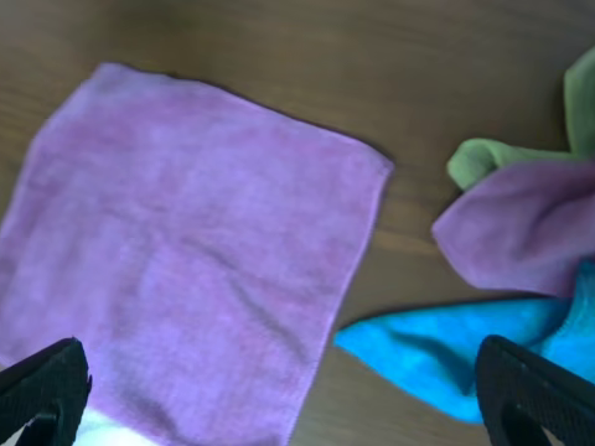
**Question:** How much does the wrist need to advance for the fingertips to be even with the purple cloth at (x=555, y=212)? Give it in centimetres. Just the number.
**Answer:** 19.5

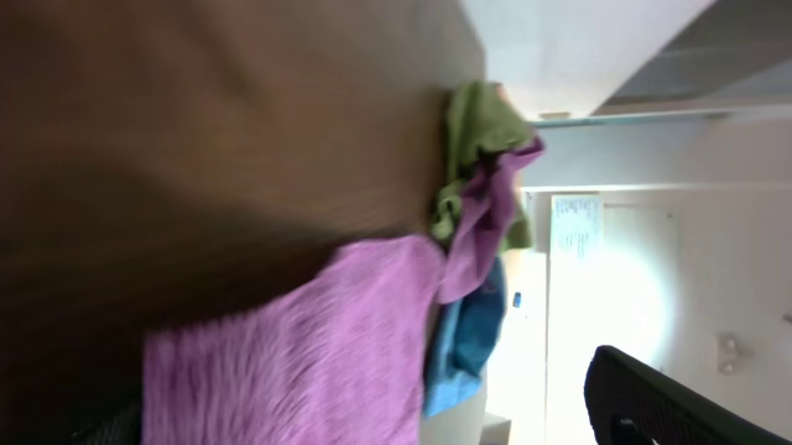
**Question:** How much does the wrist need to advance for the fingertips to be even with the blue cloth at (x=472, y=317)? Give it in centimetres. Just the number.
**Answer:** 30.7

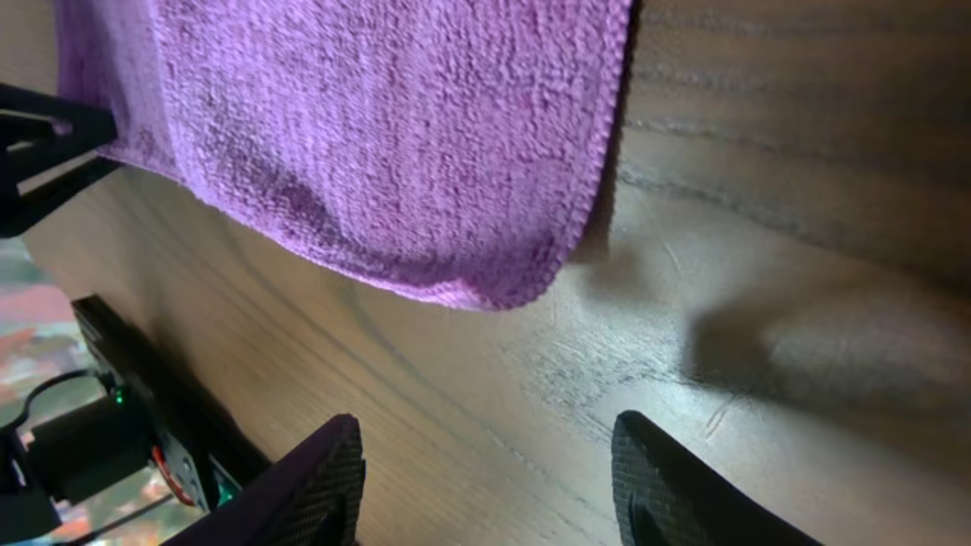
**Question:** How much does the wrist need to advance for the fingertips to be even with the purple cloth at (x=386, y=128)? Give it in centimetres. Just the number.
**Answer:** 6.1

